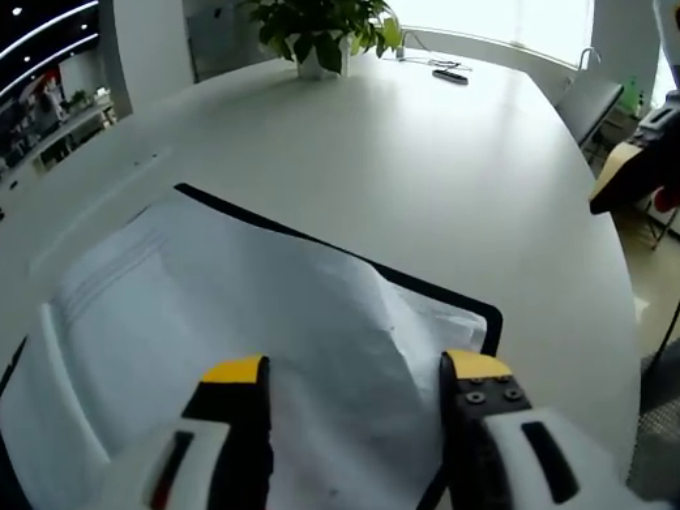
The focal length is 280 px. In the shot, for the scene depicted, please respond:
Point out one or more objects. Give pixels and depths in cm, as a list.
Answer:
- page (272, 309): 14.7 cm

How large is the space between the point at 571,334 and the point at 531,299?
3.9 cm

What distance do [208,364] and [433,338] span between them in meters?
0.116

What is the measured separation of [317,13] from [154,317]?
61.8 cm

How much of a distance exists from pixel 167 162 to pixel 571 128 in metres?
0.992

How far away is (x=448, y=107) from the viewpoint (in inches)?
15.94

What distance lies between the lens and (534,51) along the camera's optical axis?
47.46 inches

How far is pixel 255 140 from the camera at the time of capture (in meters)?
0.325

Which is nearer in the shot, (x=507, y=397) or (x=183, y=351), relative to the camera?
(x=507, y=397)

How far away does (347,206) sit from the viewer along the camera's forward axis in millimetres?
219

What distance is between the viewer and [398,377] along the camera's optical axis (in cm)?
11.1

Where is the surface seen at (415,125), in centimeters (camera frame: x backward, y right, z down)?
(-33.7, 10.3, -17.6)

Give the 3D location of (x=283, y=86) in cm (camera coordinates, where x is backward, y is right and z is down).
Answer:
(-54.5, -13.6, -38.8)

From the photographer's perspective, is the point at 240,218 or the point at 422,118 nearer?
the point at 240,218

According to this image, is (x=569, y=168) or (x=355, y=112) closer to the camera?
(x=569, y=168)

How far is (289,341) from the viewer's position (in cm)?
13.3

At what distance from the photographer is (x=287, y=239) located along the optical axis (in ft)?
0.604

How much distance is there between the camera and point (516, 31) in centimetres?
118.3
